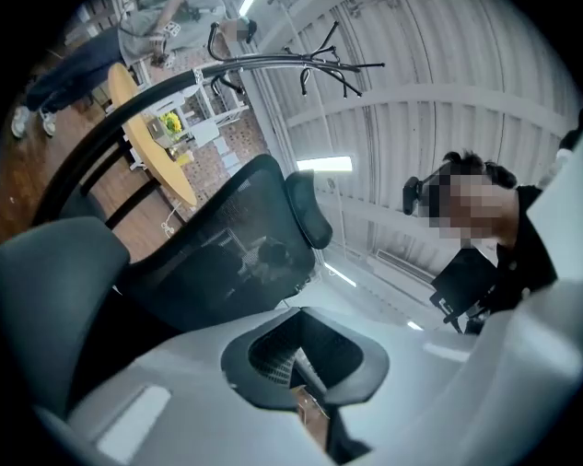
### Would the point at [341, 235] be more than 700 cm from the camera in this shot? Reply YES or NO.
NO.

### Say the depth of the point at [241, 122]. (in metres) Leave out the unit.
2.053

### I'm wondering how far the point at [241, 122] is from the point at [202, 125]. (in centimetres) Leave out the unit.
194.0

